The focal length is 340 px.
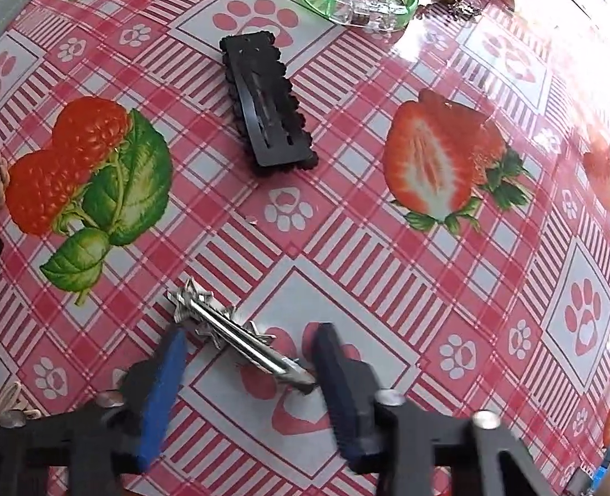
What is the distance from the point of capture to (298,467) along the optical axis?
11.8cm

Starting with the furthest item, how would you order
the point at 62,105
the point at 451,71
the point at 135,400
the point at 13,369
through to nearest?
the point at 451,71, the point at 62,105, the point at 13,369, the point at 135,400

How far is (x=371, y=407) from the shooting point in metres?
0.075

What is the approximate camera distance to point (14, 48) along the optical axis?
13.3 centimetres

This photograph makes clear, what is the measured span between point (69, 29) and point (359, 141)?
0.186 metres

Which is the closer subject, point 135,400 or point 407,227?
point 135,400

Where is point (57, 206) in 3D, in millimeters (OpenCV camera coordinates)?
(-108, -19, 122)

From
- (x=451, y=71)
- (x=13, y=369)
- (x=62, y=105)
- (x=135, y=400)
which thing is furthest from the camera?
(x=451, y=71)

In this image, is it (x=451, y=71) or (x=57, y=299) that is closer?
(x=57, y=299)

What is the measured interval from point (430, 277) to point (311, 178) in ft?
0.217

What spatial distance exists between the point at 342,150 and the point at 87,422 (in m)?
0.138

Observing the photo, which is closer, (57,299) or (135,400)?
(135,400)

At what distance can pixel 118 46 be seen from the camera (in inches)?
5.60

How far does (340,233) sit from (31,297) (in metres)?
0.138

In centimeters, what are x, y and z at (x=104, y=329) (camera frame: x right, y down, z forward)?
(-7.9, 3.3, 11.7)

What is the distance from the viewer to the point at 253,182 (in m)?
0.137

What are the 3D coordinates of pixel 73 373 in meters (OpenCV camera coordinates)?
(-0.094, 0.053, 0.111)

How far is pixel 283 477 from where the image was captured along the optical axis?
0.381ft

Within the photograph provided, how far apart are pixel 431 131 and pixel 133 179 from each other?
143mm

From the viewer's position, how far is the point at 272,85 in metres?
0.141

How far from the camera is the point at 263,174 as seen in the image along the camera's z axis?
0.138m

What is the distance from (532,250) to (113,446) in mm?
194

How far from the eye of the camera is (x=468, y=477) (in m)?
0.057
